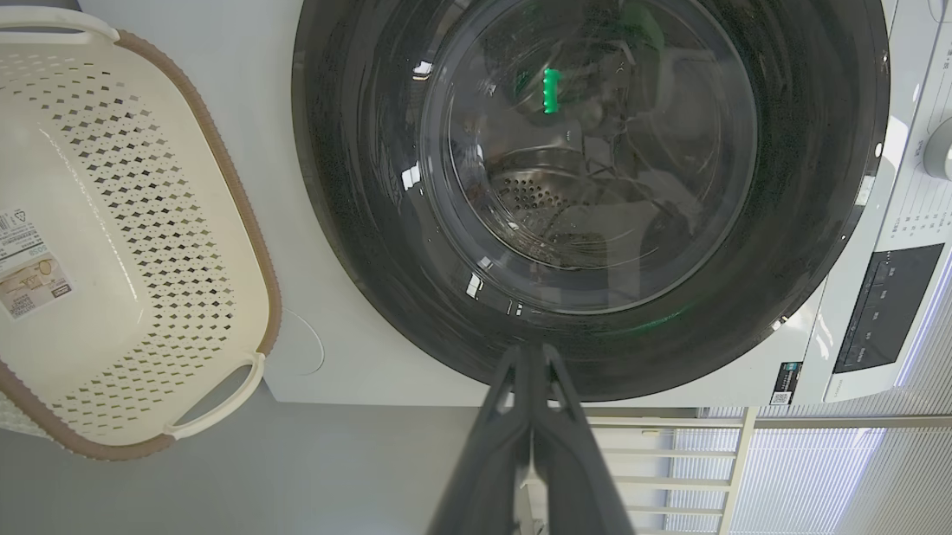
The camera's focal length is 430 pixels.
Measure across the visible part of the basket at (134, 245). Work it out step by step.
Actual size ≈ 29.1 cm
Endpoints: (134, 36), (134, 457)
Apparent size = 457 - 36 = 421 px
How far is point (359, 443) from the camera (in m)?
0.78
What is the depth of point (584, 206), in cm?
38.9
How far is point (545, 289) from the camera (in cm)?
41.7
